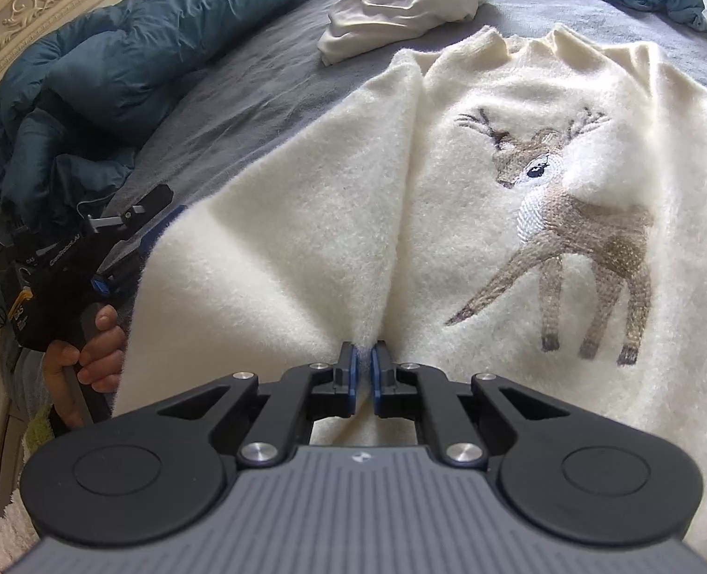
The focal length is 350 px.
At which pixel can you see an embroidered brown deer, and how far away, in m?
[520,158], 0.175 m

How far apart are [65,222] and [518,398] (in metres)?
0.773

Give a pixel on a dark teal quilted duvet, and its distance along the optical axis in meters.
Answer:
(122,65), 0.483 meters

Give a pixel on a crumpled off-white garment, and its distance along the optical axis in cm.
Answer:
(402, 14), 32.7 cm

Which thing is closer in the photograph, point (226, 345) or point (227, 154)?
point (226, 345)

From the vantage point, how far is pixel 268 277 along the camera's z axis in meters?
0.166

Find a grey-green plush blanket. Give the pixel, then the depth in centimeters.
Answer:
[261,97], 41.6 centimeters

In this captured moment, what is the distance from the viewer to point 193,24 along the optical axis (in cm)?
57.1

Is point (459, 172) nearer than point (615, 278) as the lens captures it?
No

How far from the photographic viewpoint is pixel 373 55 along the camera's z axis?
0.351 meters

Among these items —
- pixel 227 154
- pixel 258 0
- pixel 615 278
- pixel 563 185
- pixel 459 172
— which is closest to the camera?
pixel 615 278

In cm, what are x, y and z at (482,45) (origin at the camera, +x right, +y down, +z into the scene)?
(11.3, -21.3, 23.7)

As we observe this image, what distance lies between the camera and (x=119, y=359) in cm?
23.4

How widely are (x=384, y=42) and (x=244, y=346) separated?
39.4 centimetres

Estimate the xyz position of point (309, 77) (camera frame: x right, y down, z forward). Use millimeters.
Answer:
(-59, -273, 391)

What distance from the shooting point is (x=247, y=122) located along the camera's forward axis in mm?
391

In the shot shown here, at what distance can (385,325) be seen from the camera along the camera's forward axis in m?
0.146

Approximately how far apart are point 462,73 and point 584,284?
20.4 cm

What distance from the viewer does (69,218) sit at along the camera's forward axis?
50.8 cm

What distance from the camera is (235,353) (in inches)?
5.72

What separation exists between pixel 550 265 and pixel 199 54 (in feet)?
2.801
